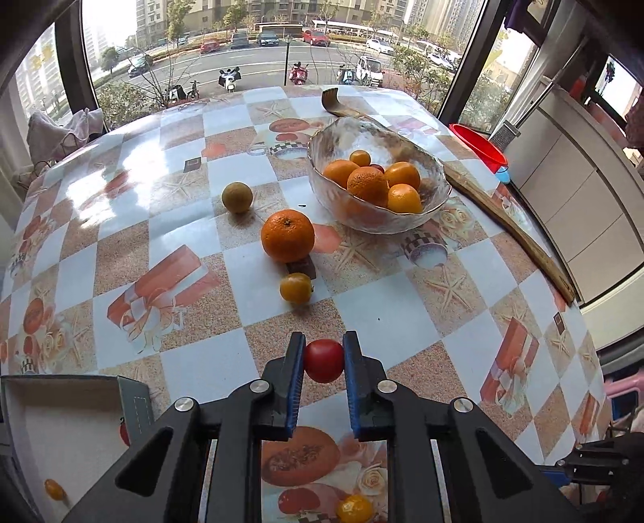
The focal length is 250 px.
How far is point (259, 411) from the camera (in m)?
0.072
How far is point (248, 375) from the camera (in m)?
0.145
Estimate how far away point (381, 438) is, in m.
0.068
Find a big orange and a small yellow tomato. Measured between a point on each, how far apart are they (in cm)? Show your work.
Big orange: at (287, 235), depth ≈ 16.3 cm
Small yellow tomato: at (296, 288), depth ≈ 15.9 cm
Offset in the image plane ≈ 3.5 cm
Depth offset = 16.3 - 15.9 = 0.4 cm
Total distance = √(offset in the image plane² + depth offset²) = √(3.5² + 0.4²) = 3.5 cm
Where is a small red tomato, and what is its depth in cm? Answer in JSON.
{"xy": [324, 361], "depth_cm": 10.9}
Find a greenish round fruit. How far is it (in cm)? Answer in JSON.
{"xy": [238, 197], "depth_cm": 18.7}
